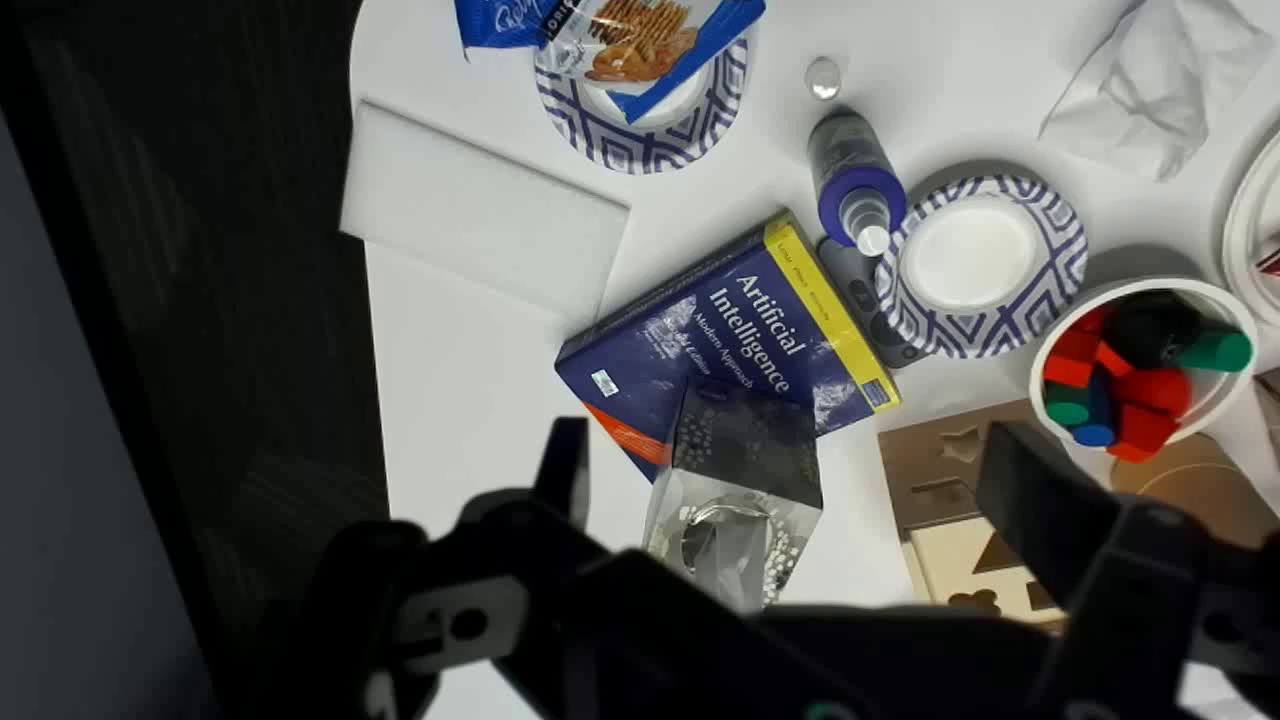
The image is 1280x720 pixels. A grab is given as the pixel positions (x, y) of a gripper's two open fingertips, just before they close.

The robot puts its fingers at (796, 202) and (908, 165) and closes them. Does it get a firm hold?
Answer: No

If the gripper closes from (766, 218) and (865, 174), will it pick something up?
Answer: No

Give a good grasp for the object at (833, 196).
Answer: [[809, 229], [920, 194]]

